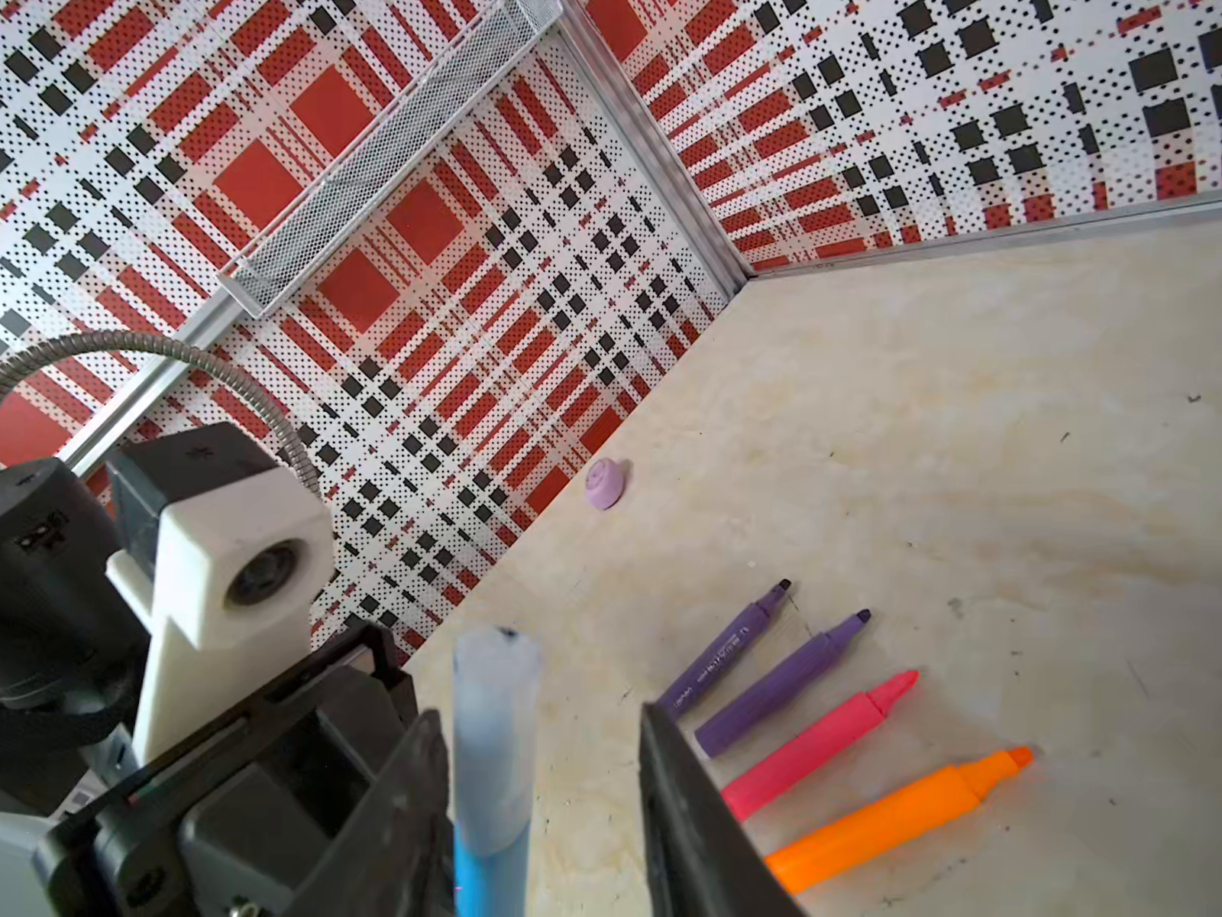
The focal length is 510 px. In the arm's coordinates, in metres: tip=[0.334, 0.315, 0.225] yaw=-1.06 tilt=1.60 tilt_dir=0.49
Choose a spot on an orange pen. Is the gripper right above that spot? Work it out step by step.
Orange pen: at (952, 791)
Going straight down, the gripper lands: below the image
Error right in the image ≈ 0.053 m
Error up in the image ≈ 0.074 m
Image right, in the arm's axes = (cos(yaw), sin(yaw)) = (cos(-1.06), sin(-1.06)) = (0.489, -0.872)
Image up, in the arm's axes = (-sin(yaw), cos(yaw)) = (0.872, 0.489)
Move = error right · image right + error up · image up = 0.053 · (0.489, -0.872) + 0.074 · (0.872, 0.489) = (0.090, -0.010) m
Goal = tip + move = (0.334, 0.315) + (0.090, -0.010) = (0.424, 0.305) m
Distance to move = √(0.090² + (-0.010)²) = 0.091 m
Lined up (within 0.02 m)? 0.091 ≥ 0.02, so no
